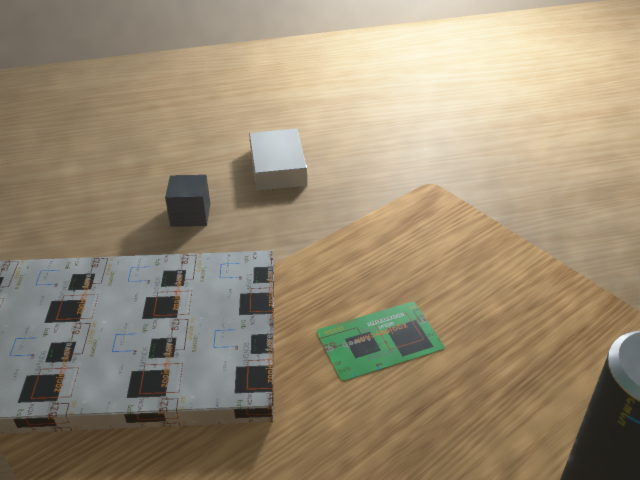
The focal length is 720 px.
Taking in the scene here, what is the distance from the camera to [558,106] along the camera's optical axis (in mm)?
821

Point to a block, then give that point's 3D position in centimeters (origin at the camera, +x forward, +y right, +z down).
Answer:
[188, 200], at (64.4, -11.8, -3.5)

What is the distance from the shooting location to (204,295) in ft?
1.869

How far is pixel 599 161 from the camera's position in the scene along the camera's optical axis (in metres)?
0.737

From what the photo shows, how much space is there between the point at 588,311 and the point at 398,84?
397 mm

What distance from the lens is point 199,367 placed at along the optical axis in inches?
20.25

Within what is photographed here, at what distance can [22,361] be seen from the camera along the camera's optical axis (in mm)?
520

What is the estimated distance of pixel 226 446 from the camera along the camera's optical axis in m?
0.485

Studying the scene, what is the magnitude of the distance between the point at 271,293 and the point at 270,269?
2.8cm

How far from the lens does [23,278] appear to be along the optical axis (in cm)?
58.7

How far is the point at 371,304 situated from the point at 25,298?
0.276 m

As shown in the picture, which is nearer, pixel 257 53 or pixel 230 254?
pixel 230 254

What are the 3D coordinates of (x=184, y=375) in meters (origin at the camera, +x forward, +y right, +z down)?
(0.509, -0.096, 0.096)

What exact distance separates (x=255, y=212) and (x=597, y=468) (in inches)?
15.13

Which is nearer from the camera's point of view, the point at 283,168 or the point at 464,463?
the point at 464,463

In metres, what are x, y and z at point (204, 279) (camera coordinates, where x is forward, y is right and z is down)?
(0.584, -0.094, 0.032)

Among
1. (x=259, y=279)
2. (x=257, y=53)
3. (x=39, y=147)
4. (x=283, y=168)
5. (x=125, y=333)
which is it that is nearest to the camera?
(x=125, y=333)

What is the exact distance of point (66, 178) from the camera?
2.372 ft

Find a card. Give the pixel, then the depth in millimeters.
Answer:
(379, 340), 554 millimeters
